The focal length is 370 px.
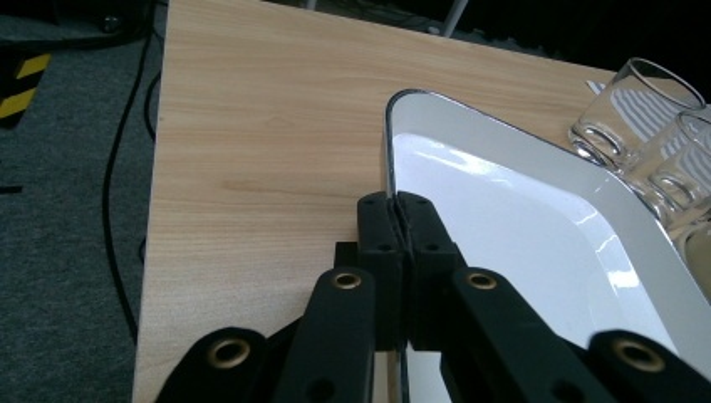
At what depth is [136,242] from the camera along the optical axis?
0.808 m

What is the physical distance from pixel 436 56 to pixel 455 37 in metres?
1.953

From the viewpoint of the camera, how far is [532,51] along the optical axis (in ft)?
7.722

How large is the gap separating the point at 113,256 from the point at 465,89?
78.2 cm

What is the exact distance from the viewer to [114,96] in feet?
3.442

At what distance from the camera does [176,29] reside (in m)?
0.289

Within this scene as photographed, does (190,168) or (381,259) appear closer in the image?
(381,259)

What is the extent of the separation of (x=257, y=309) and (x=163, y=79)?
0.178m

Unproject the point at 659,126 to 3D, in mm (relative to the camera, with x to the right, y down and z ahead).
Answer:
(264, -66, 314)

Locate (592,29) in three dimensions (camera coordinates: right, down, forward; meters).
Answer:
(0.909, -0.663, 1.386)

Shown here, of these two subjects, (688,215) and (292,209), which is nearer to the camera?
(292,209)

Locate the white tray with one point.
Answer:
(539, 209)

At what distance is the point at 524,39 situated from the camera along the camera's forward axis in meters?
2.334

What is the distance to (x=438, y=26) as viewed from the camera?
2.090 metres

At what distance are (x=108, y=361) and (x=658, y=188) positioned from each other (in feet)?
2.758

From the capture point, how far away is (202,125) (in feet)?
0.772

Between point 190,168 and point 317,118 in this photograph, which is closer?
point 190,168

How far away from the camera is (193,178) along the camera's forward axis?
0.209 meters
